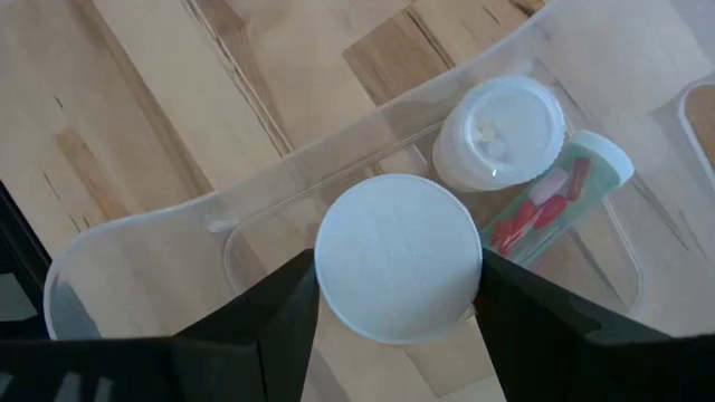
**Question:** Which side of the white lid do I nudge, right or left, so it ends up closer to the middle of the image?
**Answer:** right

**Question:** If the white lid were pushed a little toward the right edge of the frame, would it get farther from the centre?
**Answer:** yes

